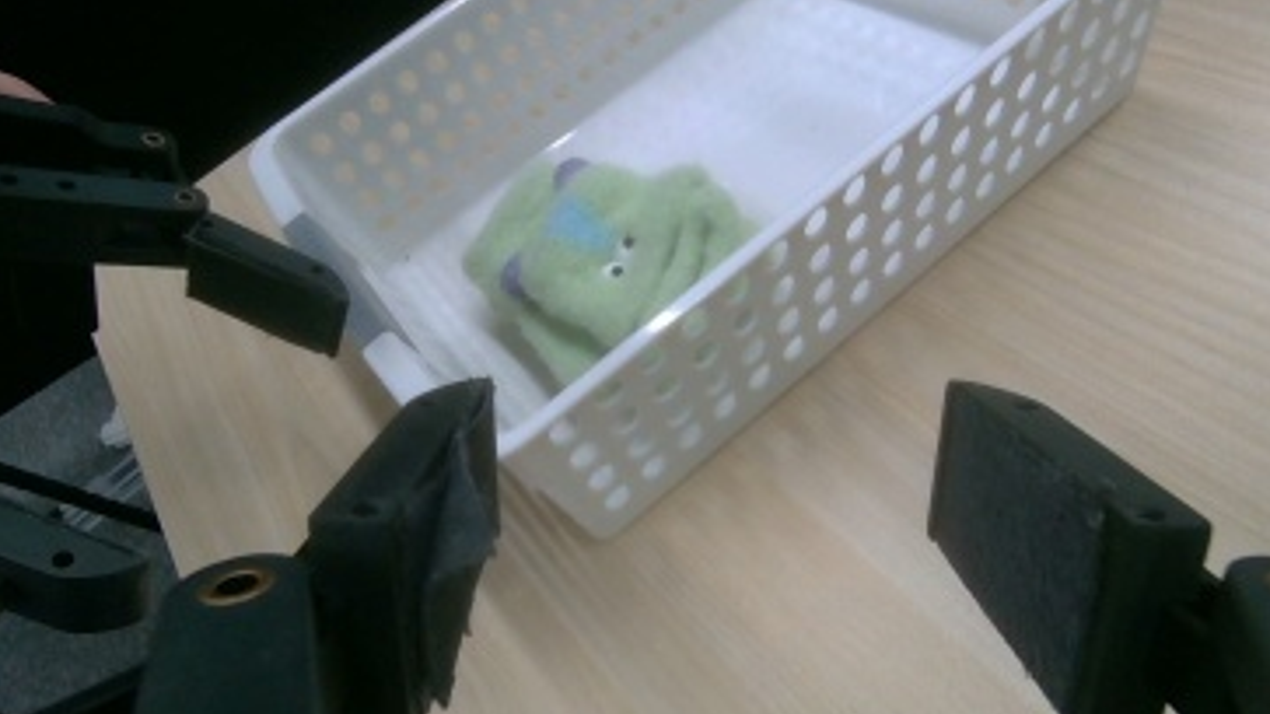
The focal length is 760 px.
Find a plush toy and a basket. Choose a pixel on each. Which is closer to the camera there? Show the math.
Plush toy: at (603, 236), depth ~ 26.3 cm
Basket: at (872, 89), depth ~ 32.5 cm
Depths: 26.3 < 32.5
Closer: plush toy
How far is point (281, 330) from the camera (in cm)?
19.6
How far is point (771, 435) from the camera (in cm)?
25.5
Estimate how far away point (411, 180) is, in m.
0.345
